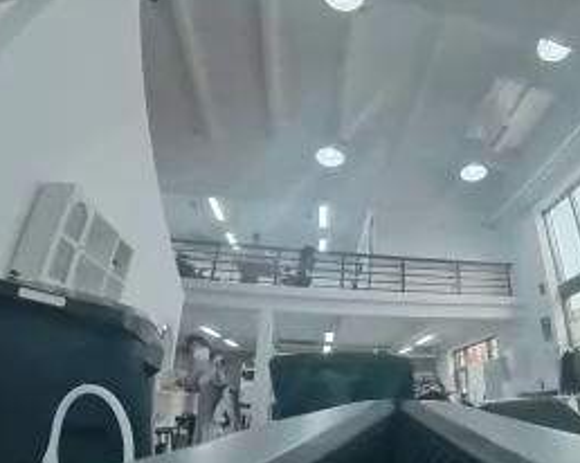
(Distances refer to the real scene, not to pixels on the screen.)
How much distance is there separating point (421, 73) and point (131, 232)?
455.1 centimetres

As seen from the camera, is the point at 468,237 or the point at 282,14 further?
the point at 468,237

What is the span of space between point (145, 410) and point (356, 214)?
6.463 meters

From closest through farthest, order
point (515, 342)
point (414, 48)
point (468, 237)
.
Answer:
1. point (414, 48)
2. point (515, 342)
3. point (468, 237)

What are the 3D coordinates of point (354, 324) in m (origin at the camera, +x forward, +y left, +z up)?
(6.384, -1.180, -1.824)

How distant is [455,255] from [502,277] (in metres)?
1.172

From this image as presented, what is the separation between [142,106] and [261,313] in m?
4.023

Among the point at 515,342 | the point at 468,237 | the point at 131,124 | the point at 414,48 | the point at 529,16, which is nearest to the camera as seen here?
the point at 529,16

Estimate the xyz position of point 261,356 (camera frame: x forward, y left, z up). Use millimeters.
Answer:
(5905, 552, -2162)

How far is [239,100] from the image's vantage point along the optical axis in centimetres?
618.8

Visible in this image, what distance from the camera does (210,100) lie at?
6.263 m

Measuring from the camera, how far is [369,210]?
695.8 cm

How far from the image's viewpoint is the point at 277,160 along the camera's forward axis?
22.197ft

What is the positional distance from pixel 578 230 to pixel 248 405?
6714 millimetres

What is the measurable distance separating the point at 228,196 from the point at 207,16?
10.920 ft

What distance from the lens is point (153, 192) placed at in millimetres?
3654

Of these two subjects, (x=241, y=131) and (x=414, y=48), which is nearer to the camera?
(x=414, y=48)

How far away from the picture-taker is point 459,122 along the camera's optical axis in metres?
5.190

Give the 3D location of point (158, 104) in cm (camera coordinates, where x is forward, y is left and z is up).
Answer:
(642.1, 256.4, 234.9)

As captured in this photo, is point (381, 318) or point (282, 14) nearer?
point (282, 14)

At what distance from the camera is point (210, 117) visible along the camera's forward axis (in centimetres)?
656.1

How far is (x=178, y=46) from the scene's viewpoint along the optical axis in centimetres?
532.2

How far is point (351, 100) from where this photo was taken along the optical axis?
549.1 centimetres
